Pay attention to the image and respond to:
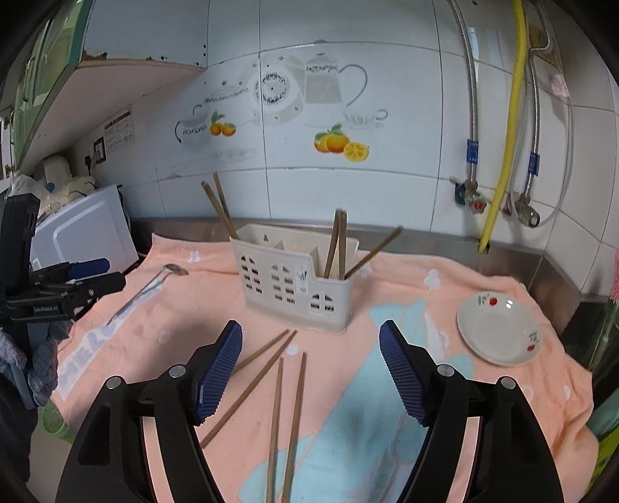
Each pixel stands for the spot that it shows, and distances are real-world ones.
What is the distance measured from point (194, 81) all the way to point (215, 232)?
36.4cm

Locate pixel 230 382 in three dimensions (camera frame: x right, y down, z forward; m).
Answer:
(-0.111, 0.183, 0.287)

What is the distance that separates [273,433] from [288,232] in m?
0.30

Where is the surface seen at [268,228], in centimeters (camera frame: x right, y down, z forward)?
(-6.9, -3.9, 39.5)

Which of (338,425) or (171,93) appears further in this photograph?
(171,93)

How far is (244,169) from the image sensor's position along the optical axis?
1.515 feet

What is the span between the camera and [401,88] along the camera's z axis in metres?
0.32

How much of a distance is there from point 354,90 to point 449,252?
0.35 m

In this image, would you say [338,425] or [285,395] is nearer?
[338,425]

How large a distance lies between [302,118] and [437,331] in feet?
1.46

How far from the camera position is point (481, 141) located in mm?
313

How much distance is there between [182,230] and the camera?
55.3 cm

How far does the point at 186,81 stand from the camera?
377 millimetres

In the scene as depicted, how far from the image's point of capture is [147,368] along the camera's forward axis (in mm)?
288

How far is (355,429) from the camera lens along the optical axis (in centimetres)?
22.4

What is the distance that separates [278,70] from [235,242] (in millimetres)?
327

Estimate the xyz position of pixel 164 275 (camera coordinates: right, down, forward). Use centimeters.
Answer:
(-34.6, 5.3, 49.3)

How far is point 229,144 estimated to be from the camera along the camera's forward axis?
441 mm

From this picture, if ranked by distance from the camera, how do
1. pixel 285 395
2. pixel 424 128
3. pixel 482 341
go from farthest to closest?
pixel 424 128 → pixel 482 341 → pixel 285 395

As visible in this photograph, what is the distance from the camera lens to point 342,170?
0.42 metres

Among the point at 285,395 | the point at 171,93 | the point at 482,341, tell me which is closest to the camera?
the point at 285,395

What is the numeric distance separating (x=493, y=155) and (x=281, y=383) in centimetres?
52.1
